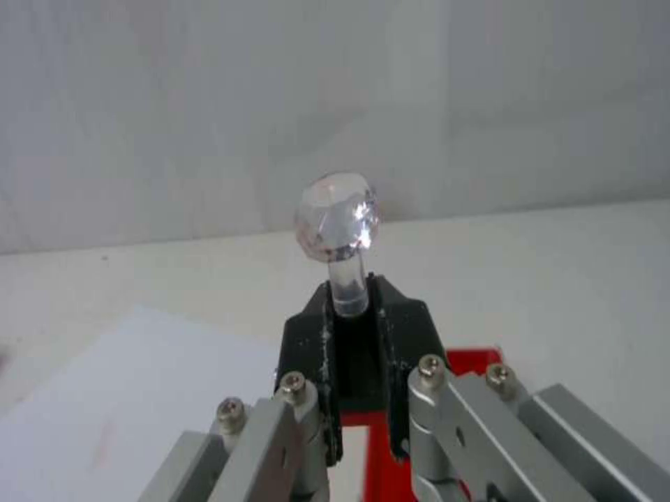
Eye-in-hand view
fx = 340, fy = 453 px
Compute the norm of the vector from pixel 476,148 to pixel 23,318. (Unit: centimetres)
52.8 centimetres.
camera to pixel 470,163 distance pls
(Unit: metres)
0.370 metres.
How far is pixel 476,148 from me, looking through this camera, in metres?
0.363 metres.
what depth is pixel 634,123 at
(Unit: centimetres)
33.0 centimetres.
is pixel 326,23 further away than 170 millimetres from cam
Yes.
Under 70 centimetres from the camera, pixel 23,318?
Yes.
